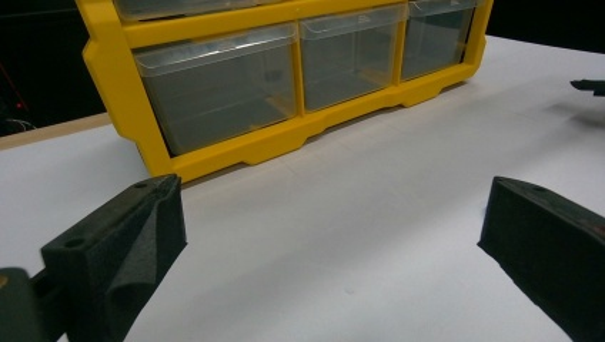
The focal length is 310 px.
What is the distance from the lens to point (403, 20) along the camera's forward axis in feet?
0.961

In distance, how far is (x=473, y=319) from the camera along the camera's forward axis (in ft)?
0.491

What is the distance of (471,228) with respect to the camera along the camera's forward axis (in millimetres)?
198

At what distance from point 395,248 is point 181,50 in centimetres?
18.5

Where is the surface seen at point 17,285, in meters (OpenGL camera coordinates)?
(-0.049, -0.020, -0.053)

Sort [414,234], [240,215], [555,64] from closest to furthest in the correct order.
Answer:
[414,234], [240,215], [555,64]

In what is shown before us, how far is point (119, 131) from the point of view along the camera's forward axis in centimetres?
20.1

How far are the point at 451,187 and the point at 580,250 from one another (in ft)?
0.590

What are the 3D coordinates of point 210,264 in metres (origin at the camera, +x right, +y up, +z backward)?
(-0.056, -0.056, -0.187)

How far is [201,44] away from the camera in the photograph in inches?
8.09

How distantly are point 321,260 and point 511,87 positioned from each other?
350 mm

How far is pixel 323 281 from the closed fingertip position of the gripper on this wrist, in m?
0.080

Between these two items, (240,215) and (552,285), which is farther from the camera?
(240,215)

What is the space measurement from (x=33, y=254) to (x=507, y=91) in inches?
18.84

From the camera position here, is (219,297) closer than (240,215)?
Yes

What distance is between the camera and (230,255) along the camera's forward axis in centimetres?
19.2

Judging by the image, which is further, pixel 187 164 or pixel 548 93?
pixel 548 93

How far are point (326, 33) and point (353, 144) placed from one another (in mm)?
100

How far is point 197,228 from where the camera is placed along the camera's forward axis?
21.3cm

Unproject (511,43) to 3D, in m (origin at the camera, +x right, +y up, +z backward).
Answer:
(0.362, 0.222, -0.532)

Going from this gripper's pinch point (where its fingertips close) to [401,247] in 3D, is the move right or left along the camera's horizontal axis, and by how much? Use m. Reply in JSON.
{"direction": "right", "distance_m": 0.051}

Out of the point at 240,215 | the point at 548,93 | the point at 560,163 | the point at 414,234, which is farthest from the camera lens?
the point at 548,93

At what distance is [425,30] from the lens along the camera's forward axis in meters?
0.326

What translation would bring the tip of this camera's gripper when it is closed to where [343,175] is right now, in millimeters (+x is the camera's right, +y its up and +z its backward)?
(23, 4, -139)

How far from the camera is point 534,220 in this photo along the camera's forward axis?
72 millimetres

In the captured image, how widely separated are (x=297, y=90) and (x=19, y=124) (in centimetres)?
122.8

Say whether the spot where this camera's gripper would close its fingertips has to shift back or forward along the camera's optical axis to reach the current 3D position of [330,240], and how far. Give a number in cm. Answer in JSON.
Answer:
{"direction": "forward", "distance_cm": 8.4}
